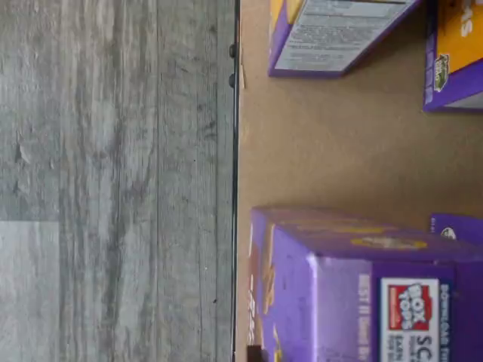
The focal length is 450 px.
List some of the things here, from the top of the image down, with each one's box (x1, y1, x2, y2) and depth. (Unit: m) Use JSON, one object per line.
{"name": "purple cardboard box", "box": [269, 0, 420, 78], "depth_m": 0.217}
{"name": "purple cardboard box", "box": [424, 0, 483, 111], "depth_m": 0.263}
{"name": "purple cardboard box", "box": [248, 207, 483, 362], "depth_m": 0.100}
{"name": "purple cardboard box", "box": [430, 213, 483, 245], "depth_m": 0.255}

